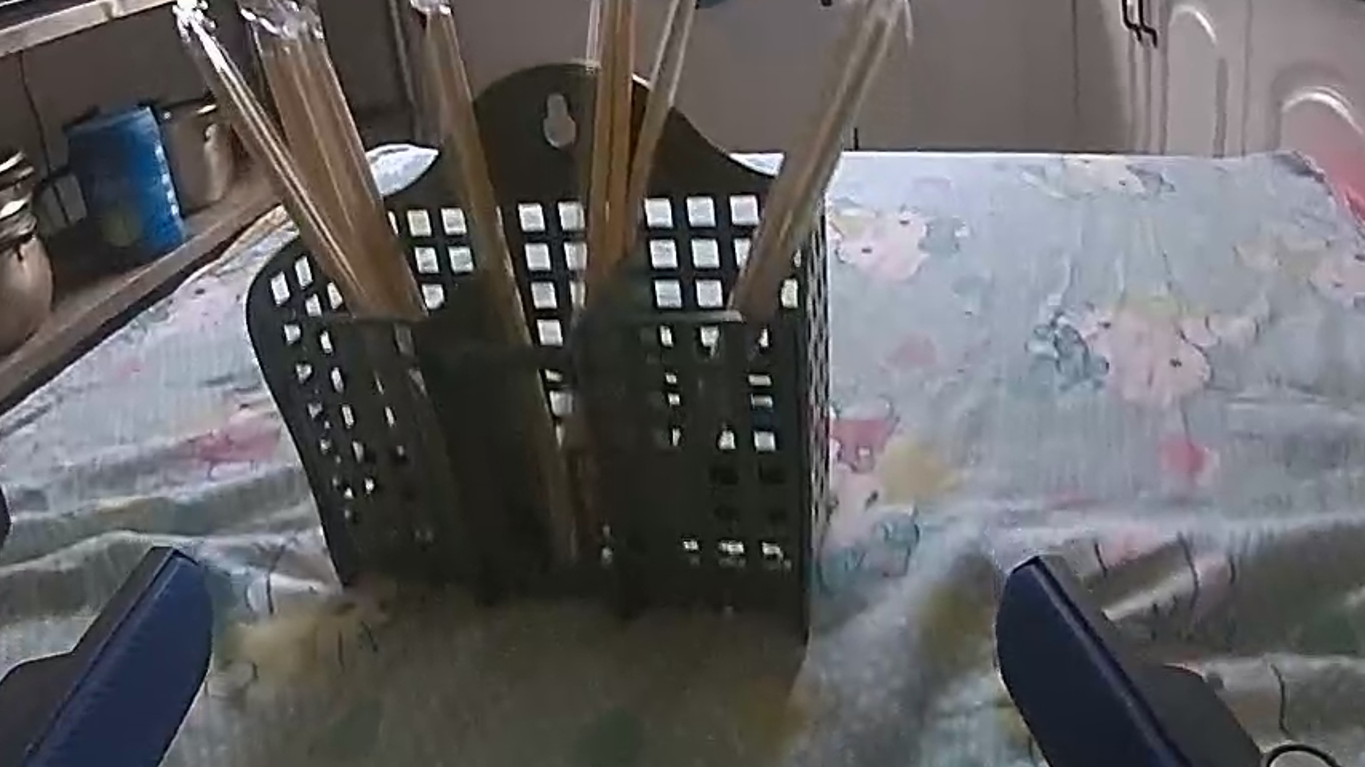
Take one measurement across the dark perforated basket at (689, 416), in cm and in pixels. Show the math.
Physical size ≈ 17.9 cm
Edges: (517, 593), (570, 66)
Apparent size = sqrt((570 - 517)^2 + (593 - 66)^2) = 530 px
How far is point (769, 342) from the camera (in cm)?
25.7
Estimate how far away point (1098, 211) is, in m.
0.553
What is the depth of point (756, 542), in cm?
28.6
